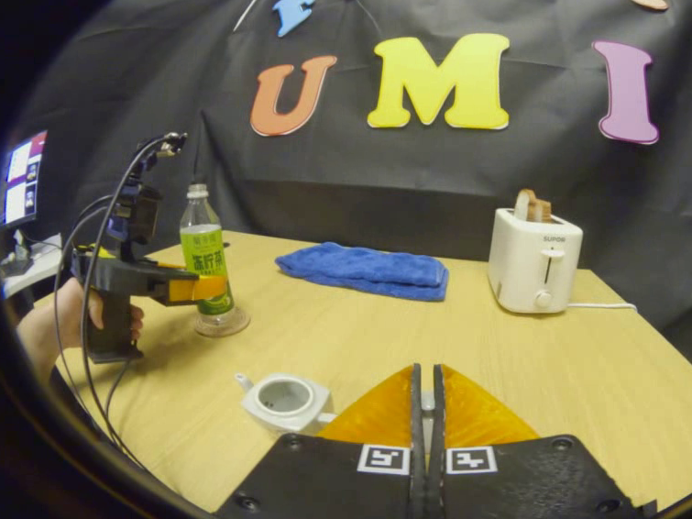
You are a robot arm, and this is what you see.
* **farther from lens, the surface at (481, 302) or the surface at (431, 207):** The surface at (431, 207).
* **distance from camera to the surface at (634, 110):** 0.300 m.
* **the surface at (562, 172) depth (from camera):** 0.470 m.
